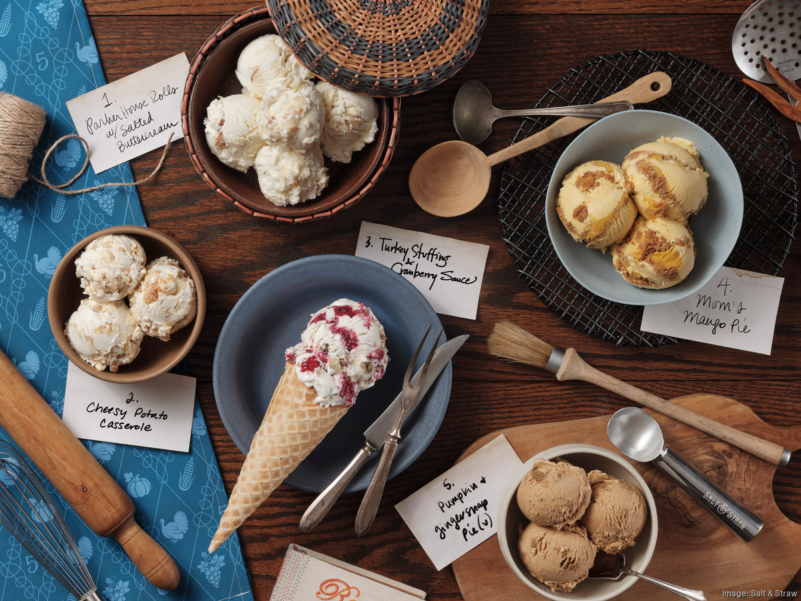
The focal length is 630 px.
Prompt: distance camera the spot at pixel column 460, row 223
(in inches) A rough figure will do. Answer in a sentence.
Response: The camera is 23 inches from the spot at pixel column 460, row 223.

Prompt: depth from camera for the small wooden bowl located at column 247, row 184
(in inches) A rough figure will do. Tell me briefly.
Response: Close to 22 inches.

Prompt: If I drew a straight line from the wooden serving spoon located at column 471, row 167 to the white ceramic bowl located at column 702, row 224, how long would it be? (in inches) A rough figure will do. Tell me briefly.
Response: Looks like 8 inches.

